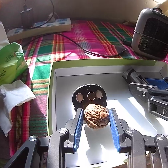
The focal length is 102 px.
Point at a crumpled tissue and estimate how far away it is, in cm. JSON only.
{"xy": [10, 99], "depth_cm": 10.2}
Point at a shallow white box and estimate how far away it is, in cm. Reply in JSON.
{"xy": [56, 70], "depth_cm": 15.3}
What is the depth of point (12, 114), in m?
0.114
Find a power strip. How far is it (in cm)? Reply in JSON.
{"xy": [41, 28], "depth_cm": 24.9}
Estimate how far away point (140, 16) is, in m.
0.186
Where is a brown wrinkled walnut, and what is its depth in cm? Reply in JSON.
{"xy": [96, 118], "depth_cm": 10.7}
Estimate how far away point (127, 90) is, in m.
0.170
